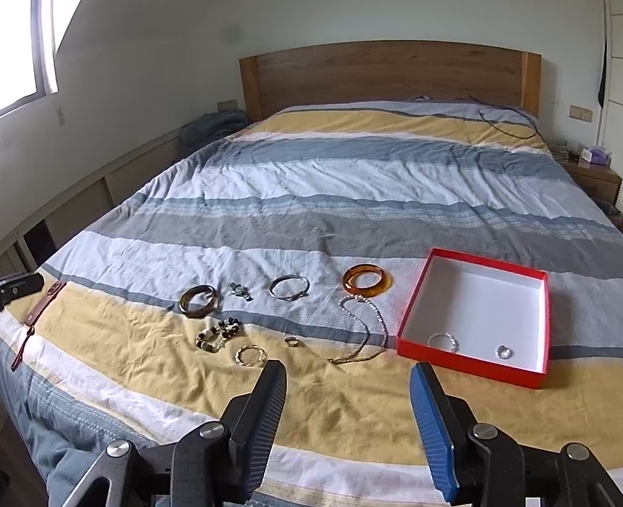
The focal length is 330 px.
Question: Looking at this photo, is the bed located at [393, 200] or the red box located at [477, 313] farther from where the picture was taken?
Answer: the bed

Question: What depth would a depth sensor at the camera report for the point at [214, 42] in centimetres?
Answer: 184.2 cm

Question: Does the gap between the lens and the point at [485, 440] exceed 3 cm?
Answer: yes

